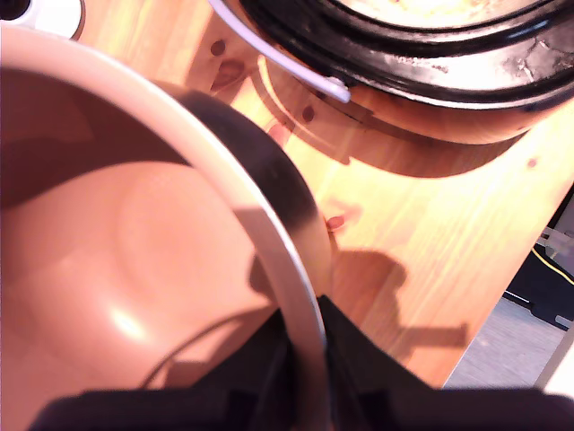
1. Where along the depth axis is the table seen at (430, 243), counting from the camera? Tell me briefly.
Roughly 0.290m from the viewpoint.
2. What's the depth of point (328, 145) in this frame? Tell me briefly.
About 0.302m from the camera.
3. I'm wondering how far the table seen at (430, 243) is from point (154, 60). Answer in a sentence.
The distance is about 0.256m.
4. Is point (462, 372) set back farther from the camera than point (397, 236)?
Yes.
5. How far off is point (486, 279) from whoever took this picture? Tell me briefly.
Maybe 0.283m.
